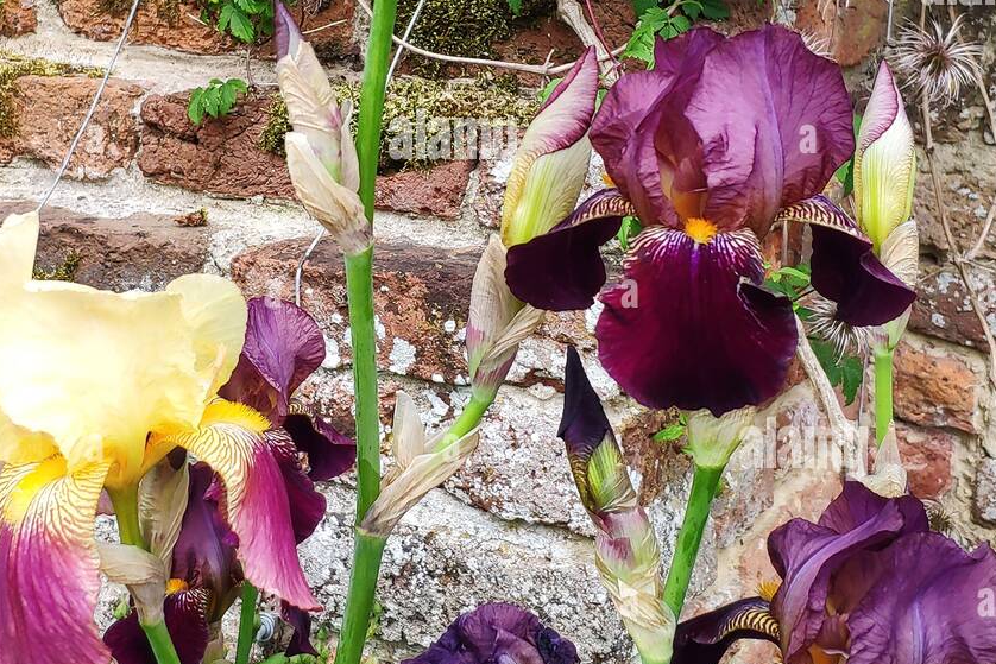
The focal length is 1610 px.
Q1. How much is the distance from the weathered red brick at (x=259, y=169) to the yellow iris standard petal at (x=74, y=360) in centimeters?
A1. 63.3 centimeters

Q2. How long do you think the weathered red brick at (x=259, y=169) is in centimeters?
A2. 22.1 centimeters

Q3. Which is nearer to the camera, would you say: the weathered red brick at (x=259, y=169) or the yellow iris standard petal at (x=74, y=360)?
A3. the yellow iris standard petal

